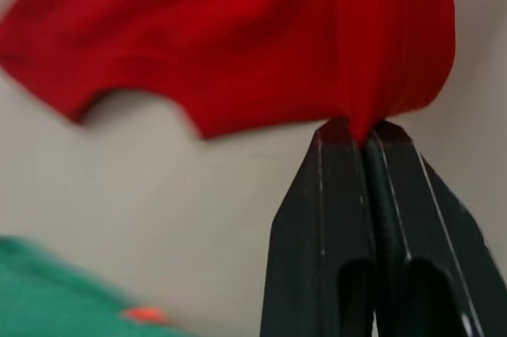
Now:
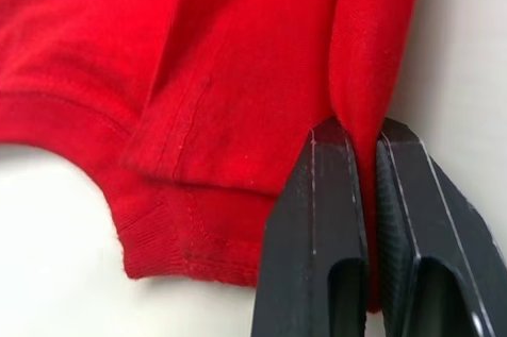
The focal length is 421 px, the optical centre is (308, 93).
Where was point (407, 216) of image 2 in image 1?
on the gripper
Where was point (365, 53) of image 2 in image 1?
moved
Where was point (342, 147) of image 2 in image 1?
on the gripper
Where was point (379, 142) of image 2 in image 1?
on the gripper
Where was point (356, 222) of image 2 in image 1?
on the gripper
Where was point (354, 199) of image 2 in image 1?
on the gripper
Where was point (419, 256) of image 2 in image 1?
on the gripper
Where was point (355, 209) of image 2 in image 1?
on the gripper
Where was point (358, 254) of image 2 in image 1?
on the gripper
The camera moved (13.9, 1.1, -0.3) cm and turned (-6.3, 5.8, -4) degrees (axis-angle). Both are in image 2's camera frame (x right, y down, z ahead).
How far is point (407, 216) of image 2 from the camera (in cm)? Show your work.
Match in image 1: it moves with the camera, so can't triangulate
Estimated depth ≈ 6.4 cm
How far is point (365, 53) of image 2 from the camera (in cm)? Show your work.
Match in image 1: it moved, so can't triangulate
Estimated depth ≈ 8.7 cm
